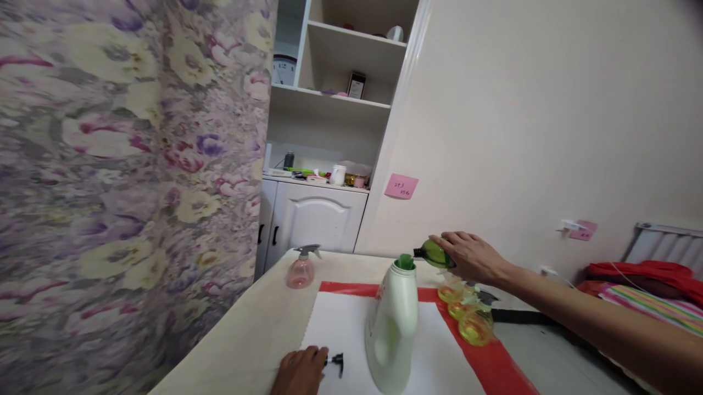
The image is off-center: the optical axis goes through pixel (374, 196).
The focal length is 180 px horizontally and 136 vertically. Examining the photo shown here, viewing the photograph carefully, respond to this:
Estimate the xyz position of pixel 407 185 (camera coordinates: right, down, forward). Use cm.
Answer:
(16.1, -6.9, 87.0)

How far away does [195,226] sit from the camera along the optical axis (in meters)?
0.457

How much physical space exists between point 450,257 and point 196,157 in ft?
2.054

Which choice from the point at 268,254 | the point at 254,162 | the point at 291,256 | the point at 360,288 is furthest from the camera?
the point at 268,254

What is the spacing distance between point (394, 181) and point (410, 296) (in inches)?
23.59

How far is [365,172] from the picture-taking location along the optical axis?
1.079 metres

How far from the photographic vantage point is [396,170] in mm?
830

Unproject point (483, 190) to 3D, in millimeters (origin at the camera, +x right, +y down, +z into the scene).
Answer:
(564, -34, 926)

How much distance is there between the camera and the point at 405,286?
15.41 inches

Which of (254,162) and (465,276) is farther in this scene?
(254,162)

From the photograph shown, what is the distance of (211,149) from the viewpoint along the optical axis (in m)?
0.430

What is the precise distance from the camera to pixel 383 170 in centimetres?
82.6

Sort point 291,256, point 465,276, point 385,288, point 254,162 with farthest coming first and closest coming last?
1. point 291,256
2. point 254,162
3. point 385,288
4. point 465,276

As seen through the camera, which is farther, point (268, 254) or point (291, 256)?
point (268, 254)

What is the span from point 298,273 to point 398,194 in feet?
1.899

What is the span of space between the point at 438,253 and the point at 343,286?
1.465 feet

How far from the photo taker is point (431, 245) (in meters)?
0.399

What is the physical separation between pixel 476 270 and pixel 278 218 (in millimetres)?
845

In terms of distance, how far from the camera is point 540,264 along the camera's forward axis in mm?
1151

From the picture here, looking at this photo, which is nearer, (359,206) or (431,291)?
(431,291)

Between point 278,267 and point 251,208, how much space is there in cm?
35.6

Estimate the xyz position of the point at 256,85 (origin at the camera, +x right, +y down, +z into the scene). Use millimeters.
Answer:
(-275, -340, 417)

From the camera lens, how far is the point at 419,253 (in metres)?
0.399
